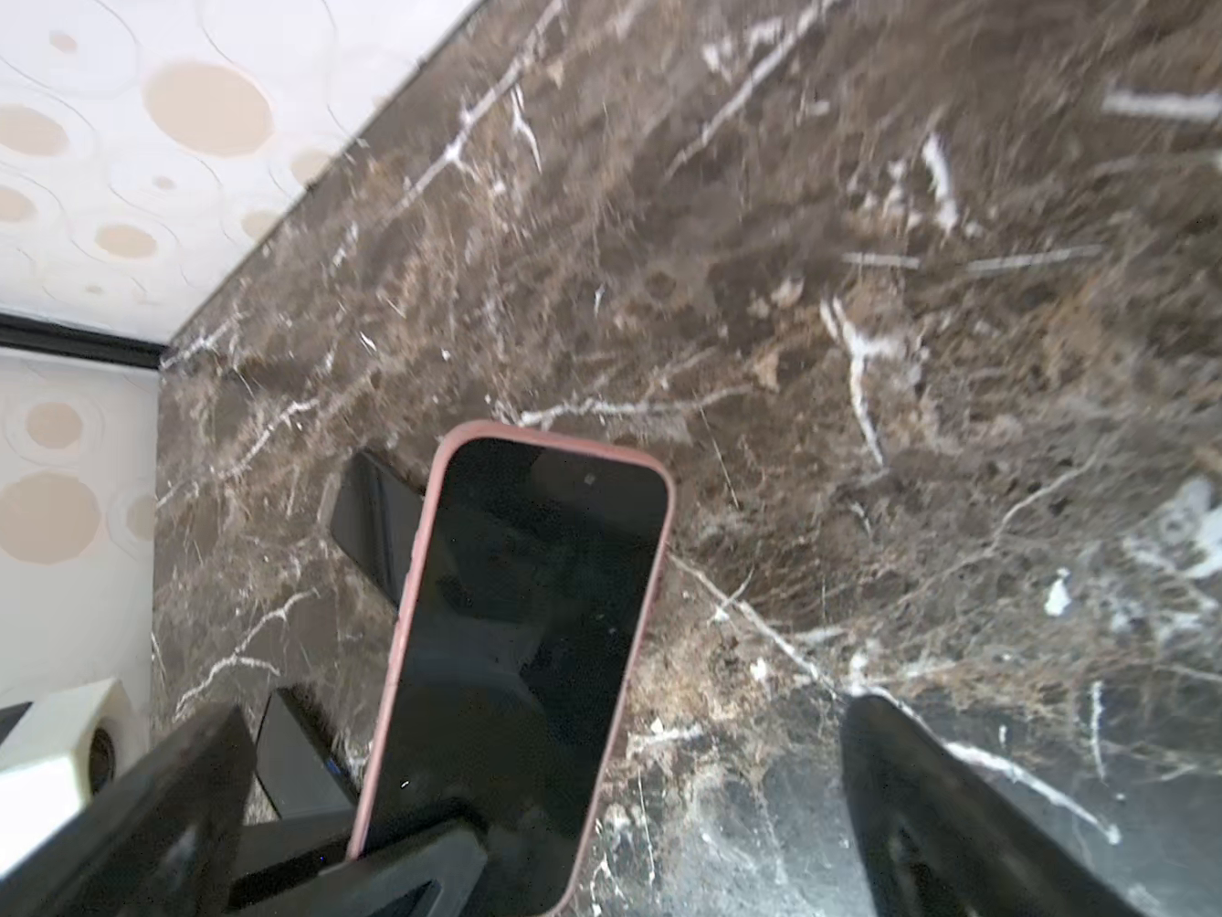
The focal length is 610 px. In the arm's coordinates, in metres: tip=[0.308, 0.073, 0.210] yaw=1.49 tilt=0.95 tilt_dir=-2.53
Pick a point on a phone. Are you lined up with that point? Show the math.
Phone: pixel (522, 646)
Where the gripper would land, going straight down: (881, 598)
Offset right in the image: about -0.063 m
Offset up in the image: about -0.005 m
Image right, in the arm's axes = (cos(yaw), sin(yaw)) = (cos(1.49), sin(1.49)) = (0.081, 0.997)
Image up, in the arm's axes = (-sin(yaw), cos(yaw)) = (-0.997, 0.081)
Move = offset right * image right + offset up * image up = -0.063 * (0.081, 0.997) + (-0.005) * (-0.997, 0.081) = (0.000, -0.063) m
Target = tip + move = (0.308, 0.073) + (0.000, -0.063) = (0.308, 0.010) m
Distance to move = sqrt(0.000^2 + (-0.063)^2) = 0.063 m
Lined up (within 0.02 m)? 0.063 >= 0.02, so no
